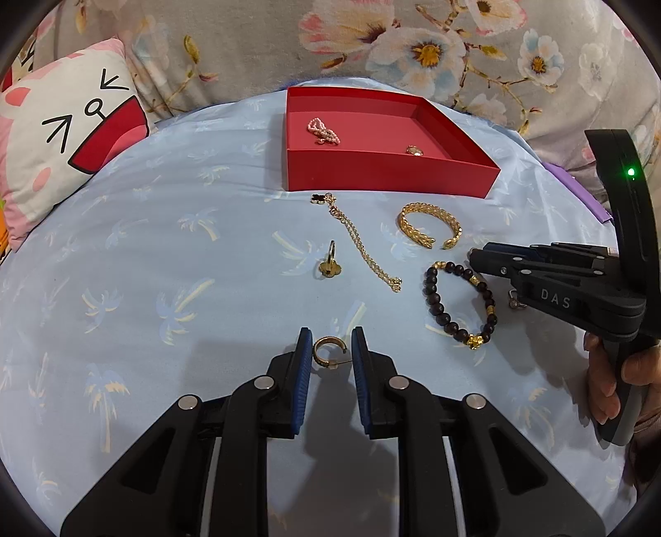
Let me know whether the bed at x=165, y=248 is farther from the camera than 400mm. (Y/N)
N

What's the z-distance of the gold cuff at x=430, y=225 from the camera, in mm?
Around 218mm.

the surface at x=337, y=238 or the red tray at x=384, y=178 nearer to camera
Closer: the surface at x=337, y=238

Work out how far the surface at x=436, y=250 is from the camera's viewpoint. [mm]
195mm or so.

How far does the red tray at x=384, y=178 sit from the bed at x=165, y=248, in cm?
roughly 20.9cm

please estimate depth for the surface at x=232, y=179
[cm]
25.0cm, roughly.

